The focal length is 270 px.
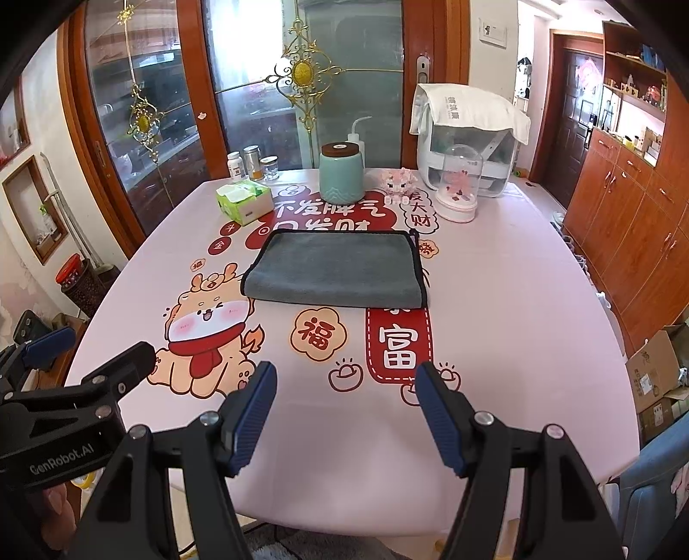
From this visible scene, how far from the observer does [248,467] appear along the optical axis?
0.830ft

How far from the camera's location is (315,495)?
0.233m

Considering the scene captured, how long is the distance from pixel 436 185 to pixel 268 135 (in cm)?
56.8

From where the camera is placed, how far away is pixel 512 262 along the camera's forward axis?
1.507 ft

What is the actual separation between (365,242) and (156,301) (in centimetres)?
44.3

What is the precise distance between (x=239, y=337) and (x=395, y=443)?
0.270 metres

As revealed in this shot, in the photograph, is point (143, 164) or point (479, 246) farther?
point (143, 164)

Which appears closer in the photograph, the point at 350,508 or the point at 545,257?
the point at 350,508

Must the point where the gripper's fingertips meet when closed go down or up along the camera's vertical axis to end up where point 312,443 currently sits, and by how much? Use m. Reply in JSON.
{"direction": "down", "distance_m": 0.137}

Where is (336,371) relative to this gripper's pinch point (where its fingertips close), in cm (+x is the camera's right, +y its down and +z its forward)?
(-1.3, 6.3, 21.0)

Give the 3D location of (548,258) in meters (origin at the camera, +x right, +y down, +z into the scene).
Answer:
(0.465, -0.086, 0.467)

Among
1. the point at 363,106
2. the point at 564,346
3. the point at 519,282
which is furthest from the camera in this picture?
the point at 363,106

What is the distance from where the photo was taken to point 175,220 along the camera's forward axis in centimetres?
65.2

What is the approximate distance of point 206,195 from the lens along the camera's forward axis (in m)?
0.740

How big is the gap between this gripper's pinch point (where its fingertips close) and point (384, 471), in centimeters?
20.7

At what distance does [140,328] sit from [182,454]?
0.487m

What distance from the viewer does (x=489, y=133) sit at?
0.492m

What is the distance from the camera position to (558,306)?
14.97 inches

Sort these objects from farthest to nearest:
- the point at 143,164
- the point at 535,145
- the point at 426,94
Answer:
the point at 535,145 → the point at 143,164 → the point at 426,94

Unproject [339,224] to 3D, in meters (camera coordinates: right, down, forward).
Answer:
(-0.013, -0.155, 0.559)

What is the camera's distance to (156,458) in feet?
0.189

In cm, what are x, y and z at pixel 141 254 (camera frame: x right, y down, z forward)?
(-55.8, -11.3, 55.5)

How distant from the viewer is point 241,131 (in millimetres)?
719

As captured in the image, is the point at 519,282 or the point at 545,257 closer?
the point at 519,282

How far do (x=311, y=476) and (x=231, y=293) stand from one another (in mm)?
329

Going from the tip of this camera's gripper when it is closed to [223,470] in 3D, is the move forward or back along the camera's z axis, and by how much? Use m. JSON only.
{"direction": "back", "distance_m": 0.069}

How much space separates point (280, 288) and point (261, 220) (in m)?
0.267
